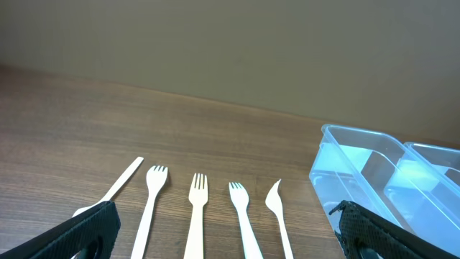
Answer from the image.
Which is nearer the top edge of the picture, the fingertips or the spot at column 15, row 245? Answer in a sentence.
The fingertips are nearer the top of the picture than the spot at column 15, row 245.

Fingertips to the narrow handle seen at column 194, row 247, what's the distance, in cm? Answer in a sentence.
I'd put it at 19 cm.

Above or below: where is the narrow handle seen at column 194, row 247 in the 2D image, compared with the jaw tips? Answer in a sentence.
In the 2D image, the narrow handle seen at column 194, row 247 is below the jaw tips.

